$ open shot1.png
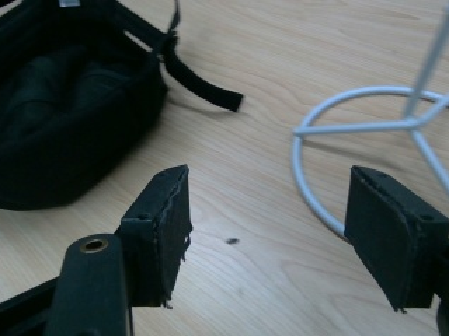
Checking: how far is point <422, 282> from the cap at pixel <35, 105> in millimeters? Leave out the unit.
257
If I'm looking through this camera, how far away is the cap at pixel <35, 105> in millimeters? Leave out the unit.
231
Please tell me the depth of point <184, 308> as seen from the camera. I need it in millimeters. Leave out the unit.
154
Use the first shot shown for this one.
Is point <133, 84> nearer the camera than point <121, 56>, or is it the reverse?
point <133, 84>
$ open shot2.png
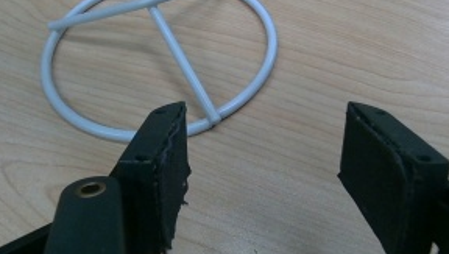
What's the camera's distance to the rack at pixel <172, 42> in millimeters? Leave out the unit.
174
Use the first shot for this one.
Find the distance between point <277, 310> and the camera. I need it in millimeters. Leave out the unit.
146
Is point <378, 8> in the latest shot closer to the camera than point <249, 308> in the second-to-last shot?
no
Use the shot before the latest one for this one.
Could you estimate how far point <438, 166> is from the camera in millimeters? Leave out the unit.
170
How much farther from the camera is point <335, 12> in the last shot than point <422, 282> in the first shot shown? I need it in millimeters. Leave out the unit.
145
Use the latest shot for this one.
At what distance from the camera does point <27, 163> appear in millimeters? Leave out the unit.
162
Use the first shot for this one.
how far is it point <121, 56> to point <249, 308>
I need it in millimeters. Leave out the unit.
244
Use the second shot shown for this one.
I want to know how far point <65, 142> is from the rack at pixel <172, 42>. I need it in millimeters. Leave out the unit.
72
